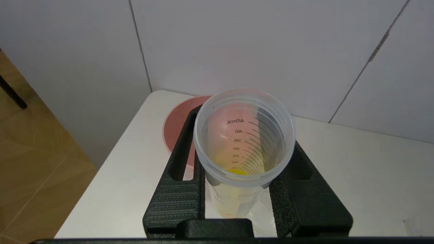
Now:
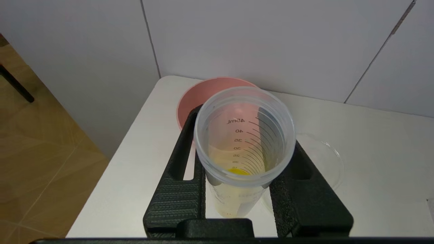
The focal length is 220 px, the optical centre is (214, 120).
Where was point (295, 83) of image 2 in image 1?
[282, 101]
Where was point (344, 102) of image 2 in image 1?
[329, 122]
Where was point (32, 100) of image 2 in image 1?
[24, 107]
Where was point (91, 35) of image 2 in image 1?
[85, 49]
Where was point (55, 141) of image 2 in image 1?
[45, 149]
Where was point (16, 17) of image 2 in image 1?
[11, 28]
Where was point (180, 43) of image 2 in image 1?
[172, 60]
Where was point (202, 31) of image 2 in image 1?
[193, 50]
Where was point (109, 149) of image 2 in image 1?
[99, 159]
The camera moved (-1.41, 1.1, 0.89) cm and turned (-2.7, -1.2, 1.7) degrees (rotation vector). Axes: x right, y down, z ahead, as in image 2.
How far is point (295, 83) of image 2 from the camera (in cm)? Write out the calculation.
In image 1: (282, 101)
Lens distortion: small
With the camera's turn undone = (282, 101) rotated by (2.7, 1.2, -1.7) degrees = (287, 88)
Disparity in x = 287 - 295 = -8 px, too small to triangulate
Depth by eye: about 43.5 cm
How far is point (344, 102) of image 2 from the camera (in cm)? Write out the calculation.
In image 1: (329, 122)
Lens distortion: small
With the camera's turn undone = (329, 122) rotated by (2.7, 1.2, -1.7) degrees = (335, 108)
Disparity in x = 335 - 344 = -9 px, too small to triangulate
Depth by eye: about 44.6 cm
